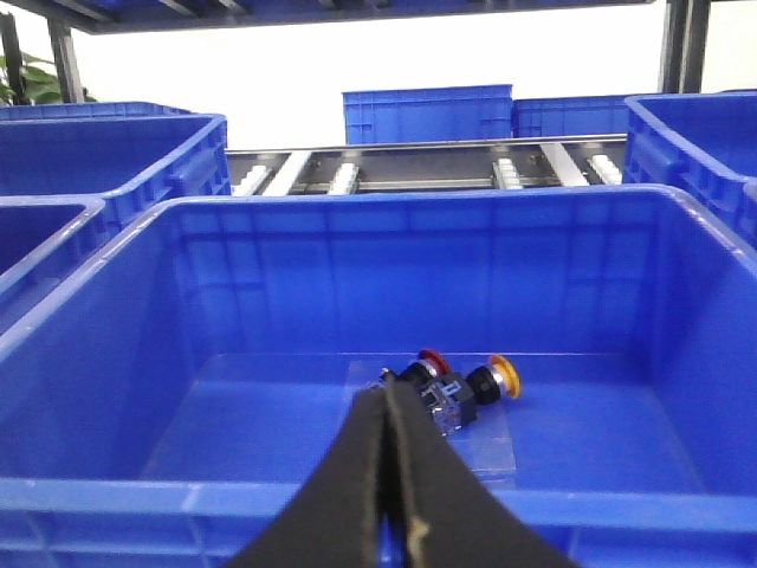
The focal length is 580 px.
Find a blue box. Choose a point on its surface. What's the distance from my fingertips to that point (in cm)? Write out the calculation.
Where the fingertips would meet: pixel (389, 430), depth ≈ 11.7 cm
Blue box: pixel (453, 113), depth ≈ 148.7 cm
Forward = object depth - fingertip depth = 148.7 - 11.7 = 137.0 cm
Right of the fingertips ≈ 19.7 cm
Down from the fingertips ≈ -43.3 cm
Total distance = sqrt(forward^2 + right^2 + down^2) = sqrt(137.0^2 + 19.7^2 + (-43.3)^2) = 145.0 cm
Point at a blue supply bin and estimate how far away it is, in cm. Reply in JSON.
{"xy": [180, 383], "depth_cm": 50.8}
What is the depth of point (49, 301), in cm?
35.5
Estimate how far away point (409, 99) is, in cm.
148.6
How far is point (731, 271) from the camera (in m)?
0.366
